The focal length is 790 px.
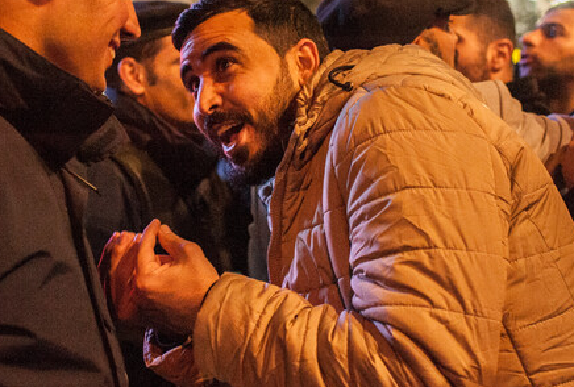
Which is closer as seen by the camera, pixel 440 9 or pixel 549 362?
pixel 549 362

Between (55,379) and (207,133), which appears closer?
(55,379)

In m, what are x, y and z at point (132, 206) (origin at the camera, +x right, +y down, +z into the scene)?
(-0.56, 0.05, 2.81)

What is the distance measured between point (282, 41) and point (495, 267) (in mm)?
1058

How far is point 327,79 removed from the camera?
2.05 metres

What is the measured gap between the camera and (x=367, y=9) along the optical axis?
294 centimetres

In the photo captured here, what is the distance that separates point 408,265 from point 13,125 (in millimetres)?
802

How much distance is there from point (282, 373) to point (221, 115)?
38.2 inches

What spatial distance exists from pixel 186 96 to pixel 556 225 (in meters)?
1.92

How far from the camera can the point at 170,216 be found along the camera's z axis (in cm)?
296

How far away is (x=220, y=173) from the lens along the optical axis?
10.8ft

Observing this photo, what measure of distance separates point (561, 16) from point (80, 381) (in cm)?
439

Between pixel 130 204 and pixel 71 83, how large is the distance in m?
1.37

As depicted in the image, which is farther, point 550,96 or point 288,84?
point 550,96

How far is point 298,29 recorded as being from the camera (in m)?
2.41

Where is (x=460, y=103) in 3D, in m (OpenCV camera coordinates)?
(0.37, -0.20, 1.77)

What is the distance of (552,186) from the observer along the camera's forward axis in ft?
6.20

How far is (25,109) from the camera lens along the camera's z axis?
145cm

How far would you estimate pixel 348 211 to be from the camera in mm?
1721

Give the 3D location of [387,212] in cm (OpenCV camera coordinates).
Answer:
(20, 4, 160)

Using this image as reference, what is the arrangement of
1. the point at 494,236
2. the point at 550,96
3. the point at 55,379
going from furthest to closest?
the point at 550,96
the point at 494,236
the point at 55,379

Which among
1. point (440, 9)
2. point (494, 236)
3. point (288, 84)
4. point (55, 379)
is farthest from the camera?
point (440, 9)

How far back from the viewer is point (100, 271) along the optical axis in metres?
1.91
